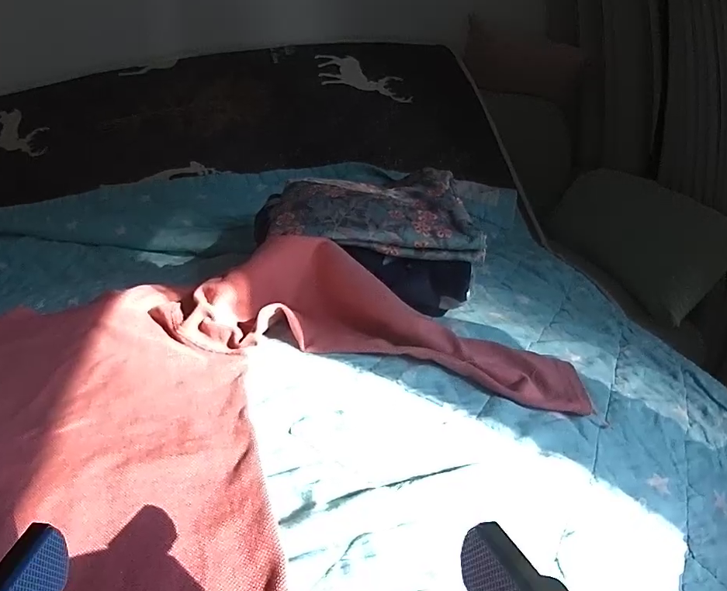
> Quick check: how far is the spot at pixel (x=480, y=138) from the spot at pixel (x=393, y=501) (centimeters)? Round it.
~117 centimeters.
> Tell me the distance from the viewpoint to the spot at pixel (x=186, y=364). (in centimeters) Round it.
~37 centimeters.
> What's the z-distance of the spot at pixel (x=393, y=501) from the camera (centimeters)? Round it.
~26 centimeters.
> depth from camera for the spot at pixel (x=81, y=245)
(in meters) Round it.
~0.81 meters.
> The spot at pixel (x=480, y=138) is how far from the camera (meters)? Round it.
~1.24 meters.
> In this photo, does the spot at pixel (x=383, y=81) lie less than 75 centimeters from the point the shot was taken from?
No.
